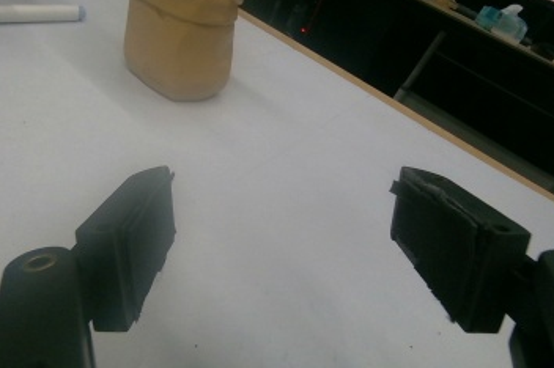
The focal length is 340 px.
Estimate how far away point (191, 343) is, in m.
0.132
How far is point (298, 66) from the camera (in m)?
0.404
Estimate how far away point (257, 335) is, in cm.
14.4
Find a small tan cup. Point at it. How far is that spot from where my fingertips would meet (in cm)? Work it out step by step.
Where the fingertips would meet: at (282, 205), depth ≈ 11.2 cm
Small tan cup: at (178, 35), depth ≈ 22.6 cm
Forward = object depth - fingertip depth = 22.6 - 11.2 = 11.4 cm
Right of the fingertips ≈ -6.0 cm
Down from the fingertips ≈ -10.5 cm
Distance = sqrt(forward^2 + right^2 + down^2) = sqrt(11.4^2 + (-6.0)^2 + (-10.5)^2) = 16.6 cm
